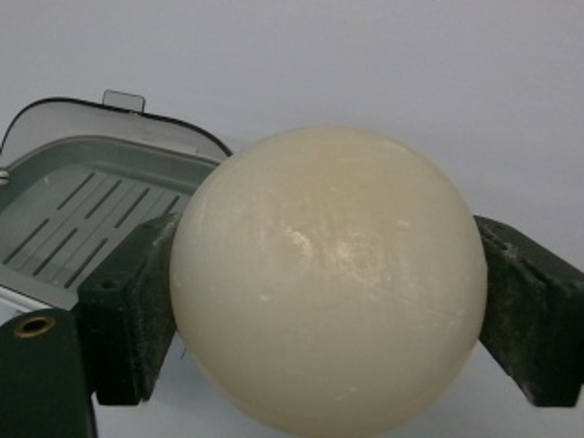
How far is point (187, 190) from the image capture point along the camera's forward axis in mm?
180

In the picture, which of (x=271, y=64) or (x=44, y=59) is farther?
(x=44, y=59)

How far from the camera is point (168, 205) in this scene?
0.581 ft

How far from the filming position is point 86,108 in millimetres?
166

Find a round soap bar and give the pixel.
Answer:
(331,278)

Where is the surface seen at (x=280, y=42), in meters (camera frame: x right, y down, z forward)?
(-0.008, -0.116, 0.261)

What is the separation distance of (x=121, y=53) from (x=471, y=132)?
24.1 centimetres

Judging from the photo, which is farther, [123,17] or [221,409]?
[123,17]

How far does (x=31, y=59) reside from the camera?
0.973 feet

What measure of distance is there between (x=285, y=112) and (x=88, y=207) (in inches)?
4.66

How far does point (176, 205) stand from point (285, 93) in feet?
0.343

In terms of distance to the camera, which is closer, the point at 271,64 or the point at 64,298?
the point at 64,298

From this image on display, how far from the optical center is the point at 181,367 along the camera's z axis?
0.171 m

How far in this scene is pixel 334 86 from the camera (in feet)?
0.771

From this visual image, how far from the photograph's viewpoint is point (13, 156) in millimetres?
178

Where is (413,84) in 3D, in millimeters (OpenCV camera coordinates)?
(69, -77, 227)

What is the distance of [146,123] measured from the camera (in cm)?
16.9

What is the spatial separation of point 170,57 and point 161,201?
141 millimetres
